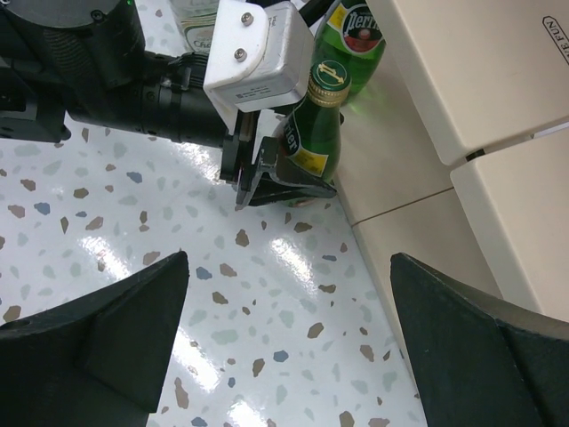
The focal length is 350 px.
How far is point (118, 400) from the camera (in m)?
0.09
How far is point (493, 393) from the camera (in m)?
0.07
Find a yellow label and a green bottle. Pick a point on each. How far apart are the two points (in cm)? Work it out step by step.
Yellow label: at (313, 162), depth ≈ 27.9 cm
Green bottle: at (350, 39), depth ≈ 29.6 cm
Difference across the image ≈ 11.3 cm
Depth difference = 29.6 - 27.9 = 1.7 cm
Total distance = sqrt(difference across the image^2 + depth difference^2) = sqrt(11.3^2 + 1.7^2) = 11.4 cm
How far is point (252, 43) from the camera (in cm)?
15.8
